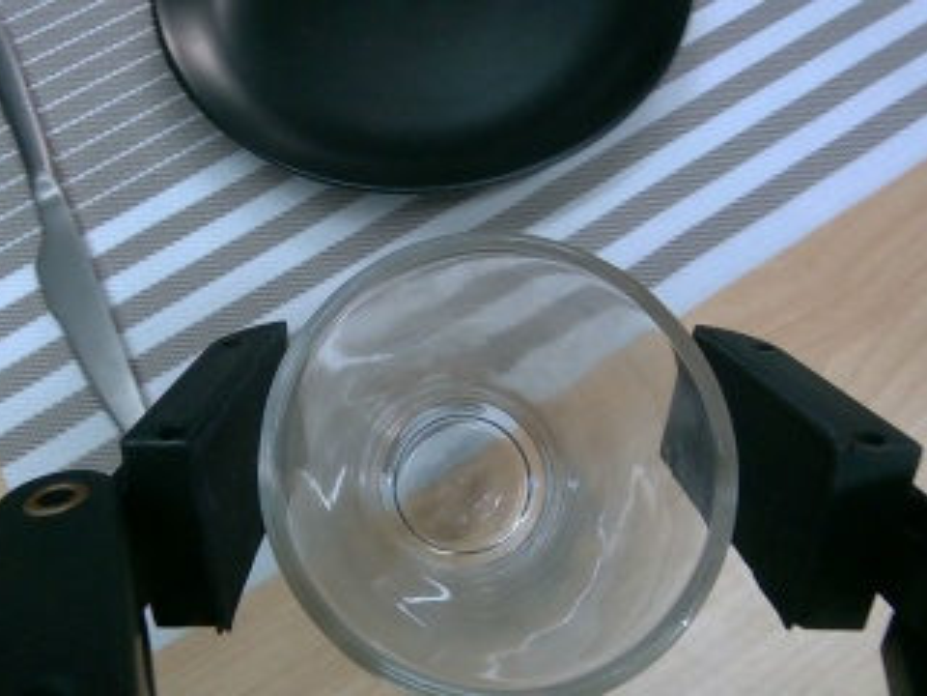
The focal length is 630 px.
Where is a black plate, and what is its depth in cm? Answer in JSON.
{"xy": [395, 94], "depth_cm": 24.9}
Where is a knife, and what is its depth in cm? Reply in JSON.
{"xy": [73, 291], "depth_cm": 23.5}
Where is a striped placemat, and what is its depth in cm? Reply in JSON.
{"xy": [815, 94], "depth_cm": 25.4}
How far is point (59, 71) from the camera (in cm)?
26.3
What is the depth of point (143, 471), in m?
0.071
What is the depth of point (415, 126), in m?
0.244
